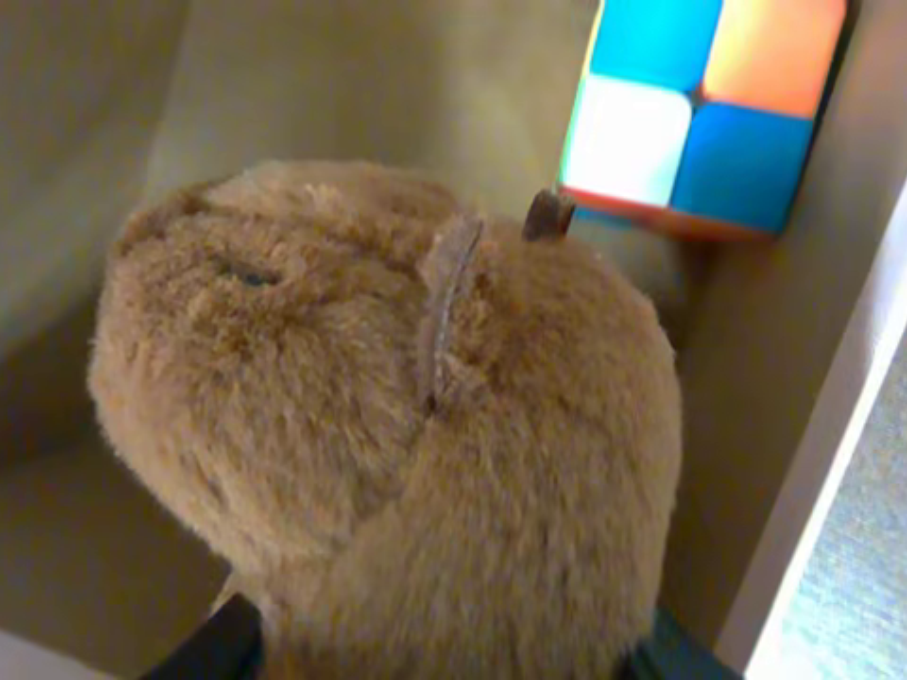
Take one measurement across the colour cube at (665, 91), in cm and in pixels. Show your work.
True span ≈ 5.0 cm
Edges: (585, 71), (814, 130)
Span in pixels = sqrt((814 - 585)^2 + (130 - 71)^2) = 236 px
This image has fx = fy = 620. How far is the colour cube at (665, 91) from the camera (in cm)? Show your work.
Depth = focal length * true span / span in pixels = 620 * 5.0 / 236 = 13.1 cm
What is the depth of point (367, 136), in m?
0.193
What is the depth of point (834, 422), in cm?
8.8
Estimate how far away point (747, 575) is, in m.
0.093
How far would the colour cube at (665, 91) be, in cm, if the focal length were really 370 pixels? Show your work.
Depth = focal length * true span / span in pixels = 370 * 5.0 / 236 = 7.8 cm
